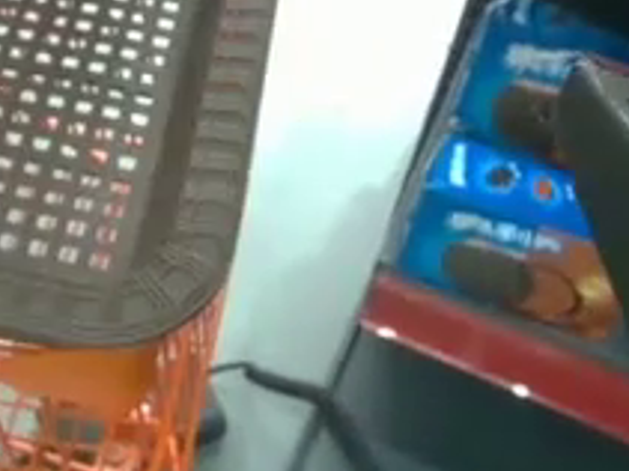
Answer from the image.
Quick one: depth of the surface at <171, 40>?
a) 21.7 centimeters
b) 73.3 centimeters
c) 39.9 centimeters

c)

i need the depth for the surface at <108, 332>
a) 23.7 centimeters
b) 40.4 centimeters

a)

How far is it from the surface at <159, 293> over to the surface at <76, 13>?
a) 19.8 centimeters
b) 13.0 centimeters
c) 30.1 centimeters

a)

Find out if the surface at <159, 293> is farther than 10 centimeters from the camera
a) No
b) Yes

b)

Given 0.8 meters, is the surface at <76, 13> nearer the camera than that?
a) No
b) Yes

b)

